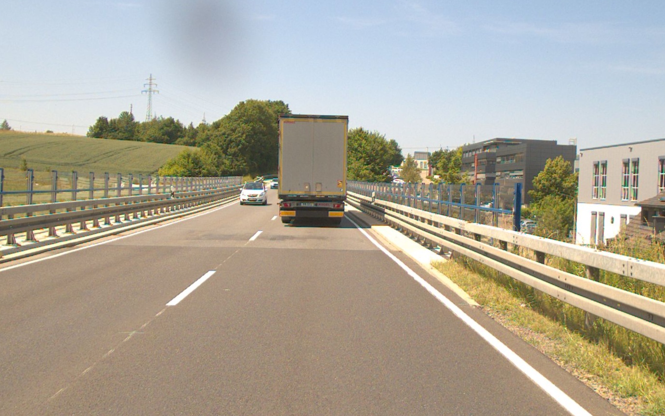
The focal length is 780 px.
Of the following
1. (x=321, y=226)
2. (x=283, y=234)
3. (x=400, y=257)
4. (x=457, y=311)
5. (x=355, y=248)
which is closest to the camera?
(x=457, y=311)

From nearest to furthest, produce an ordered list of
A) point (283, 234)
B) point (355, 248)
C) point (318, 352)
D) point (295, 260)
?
point (318, 352) < point (295, 260) < point (355, 248) < point (283, 234)

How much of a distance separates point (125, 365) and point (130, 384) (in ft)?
2.07

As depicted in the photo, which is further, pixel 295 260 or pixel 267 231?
pixel 267 231

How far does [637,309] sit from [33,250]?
13.6 metres

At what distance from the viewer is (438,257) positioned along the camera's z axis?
16.9 m

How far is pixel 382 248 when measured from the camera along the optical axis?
20.1m

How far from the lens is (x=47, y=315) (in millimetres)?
9189

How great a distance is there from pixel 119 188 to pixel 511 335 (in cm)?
2539

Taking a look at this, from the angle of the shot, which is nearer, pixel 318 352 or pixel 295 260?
pixel 318 352

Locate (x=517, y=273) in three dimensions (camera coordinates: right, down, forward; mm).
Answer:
(2467, 831, 10349)

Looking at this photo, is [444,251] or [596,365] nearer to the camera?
[596,365]

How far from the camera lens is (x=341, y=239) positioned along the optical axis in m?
23.3

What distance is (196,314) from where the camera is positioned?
31.1ft

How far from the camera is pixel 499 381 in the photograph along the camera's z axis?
6.31 meters

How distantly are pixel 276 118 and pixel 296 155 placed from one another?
147 cm

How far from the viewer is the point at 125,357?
22.9 ft

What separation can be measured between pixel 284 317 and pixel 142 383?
3.33 meters

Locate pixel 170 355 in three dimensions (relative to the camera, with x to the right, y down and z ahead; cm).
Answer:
(-147, 127, 714)

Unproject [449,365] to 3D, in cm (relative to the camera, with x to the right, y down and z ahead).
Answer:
(103, 132, 688)

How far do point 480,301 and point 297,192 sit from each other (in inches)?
698

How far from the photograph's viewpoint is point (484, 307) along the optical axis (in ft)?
33.8

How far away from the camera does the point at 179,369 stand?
659cm
